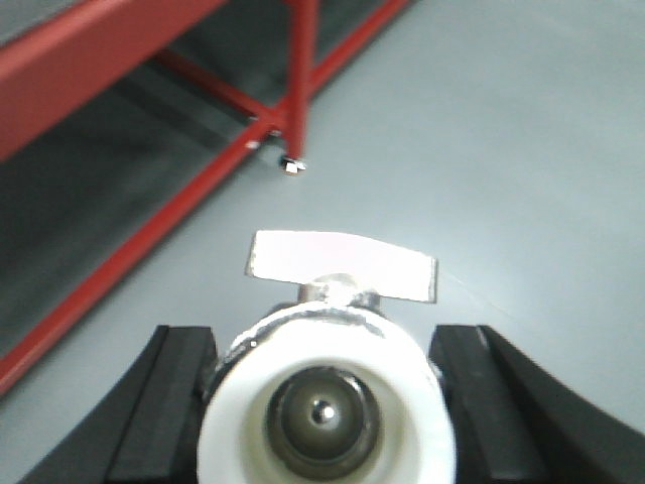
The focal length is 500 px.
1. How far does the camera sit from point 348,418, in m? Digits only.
0.130
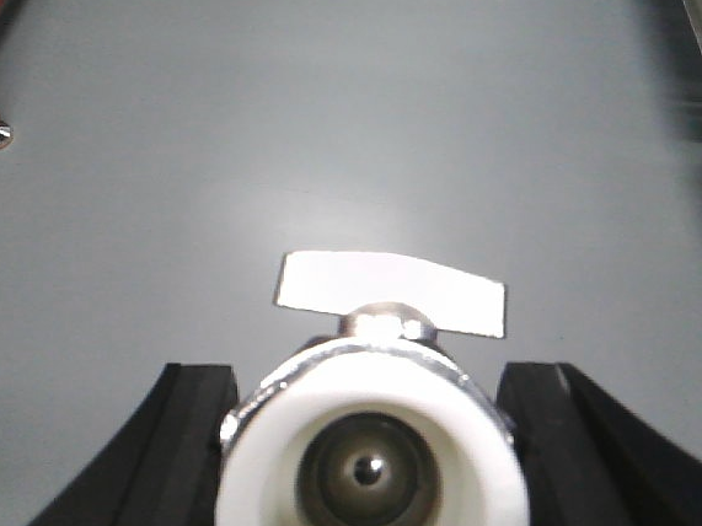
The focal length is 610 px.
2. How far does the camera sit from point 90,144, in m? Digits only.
1.427
